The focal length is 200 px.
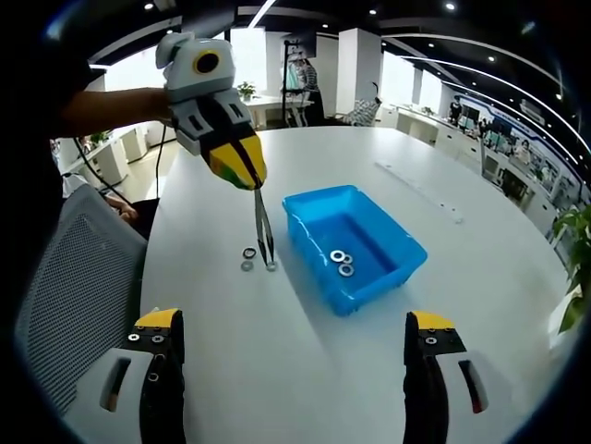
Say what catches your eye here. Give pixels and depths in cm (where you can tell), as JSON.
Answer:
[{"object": "table washers", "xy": [247, 265], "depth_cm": 24.2}, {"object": "tweezers", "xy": [263, 227]}]

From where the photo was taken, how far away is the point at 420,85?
11.679 feet

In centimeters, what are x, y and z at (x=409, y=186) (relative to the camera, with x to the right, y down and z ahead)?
(28.0, -9.9, 42.1)

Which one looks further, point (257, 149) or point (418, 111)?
point (418, 111)

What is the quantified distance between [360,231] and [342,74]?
179.62 inches

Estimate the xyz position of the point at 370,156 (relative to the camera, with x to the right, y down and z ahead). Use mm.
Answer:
(230, -216, 551)

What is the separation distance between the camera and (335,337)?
17.3cm

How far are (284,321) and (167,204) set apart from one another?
1.108ft

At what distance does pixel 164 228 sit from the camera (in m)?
0.289

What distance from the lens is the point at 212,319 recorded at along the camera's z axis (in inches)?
7.16

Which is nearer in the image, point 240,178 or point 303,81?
point 240,178

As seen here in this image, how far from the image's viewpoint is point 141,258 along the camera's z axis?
9.70 inches

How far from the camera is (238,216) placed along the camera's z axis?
31.7 centimetres

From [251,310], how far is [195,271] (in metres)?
0.097

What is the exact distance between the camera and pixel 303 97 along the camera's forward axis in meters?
1.941

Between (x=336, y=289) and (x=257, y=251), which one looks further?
(x=257, y=251)

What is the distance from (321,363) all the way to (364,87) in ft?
15.170

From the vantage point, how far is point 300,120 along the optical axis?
220.0 centimetres
